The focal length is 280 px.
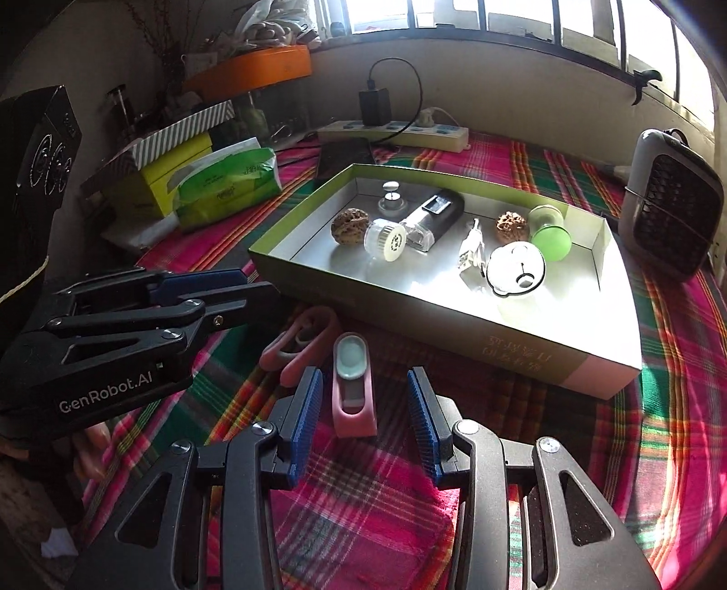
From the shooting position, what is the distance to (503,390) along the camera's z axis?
124 mm

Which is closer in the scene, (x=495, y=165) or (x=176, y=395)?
(x=176, y=395)

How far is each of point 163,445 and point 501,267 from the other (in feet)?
0.78

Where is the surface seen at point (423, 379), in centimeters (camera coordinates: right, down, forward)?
(2.5, 3.0, 10.7)

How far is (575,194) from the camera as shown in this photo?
0.828ft

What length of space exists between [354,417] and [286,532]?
0.07 metres

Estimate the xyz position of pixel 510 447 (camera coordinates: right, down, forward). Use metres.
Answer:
(0.046, 0.044, 0.069)

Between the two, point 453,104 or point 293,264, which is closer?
point 293,264

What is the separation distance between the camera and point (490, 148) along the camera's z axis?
353 millimetres

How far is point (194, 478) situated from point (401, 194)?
0.25 metres

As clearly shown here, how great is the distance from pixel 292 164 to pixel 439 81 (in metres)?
0.32

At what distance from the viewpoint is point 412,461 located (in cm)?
11.0

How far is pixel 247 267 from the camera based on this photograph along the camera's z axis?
0.21 meters

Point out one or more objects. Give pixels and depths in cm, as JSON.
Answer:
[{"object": "pink looped clip", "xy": [299, 341], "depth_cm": 14.4}, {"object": "shallow open box", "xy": [454, 341], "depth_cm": 13.3}, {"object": "yellow box", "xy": [157, 186], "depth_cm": 30.9}]

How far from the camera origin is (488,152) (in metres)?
0.34

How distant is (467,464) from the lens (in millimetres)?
66

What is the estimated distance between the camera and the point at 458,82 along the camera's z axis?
36.8cm

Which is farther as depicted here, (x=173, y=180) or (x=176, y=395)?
(x=173, y=180)
